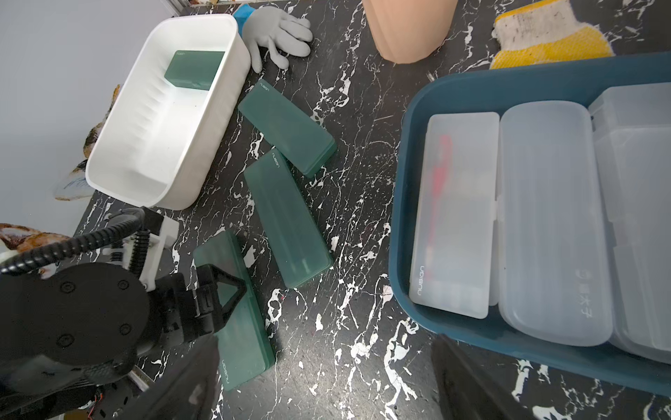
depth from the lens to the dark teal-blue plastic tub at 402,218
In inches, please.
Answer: Somewhere near 9.8 inches.
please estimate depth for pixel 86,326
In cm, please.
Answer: I'd say 13.0 centimeters.
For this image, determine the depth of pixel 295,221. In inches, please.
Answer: Maybe 13.0 inches.
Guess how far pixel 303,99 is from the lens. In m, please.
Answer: 0.413 meters from the camera.
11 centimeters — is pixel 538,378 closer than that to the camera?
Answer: no
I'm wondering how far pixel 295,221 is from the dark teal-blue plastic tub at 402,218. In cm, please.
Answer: Best guess: 15.0 centimeters.
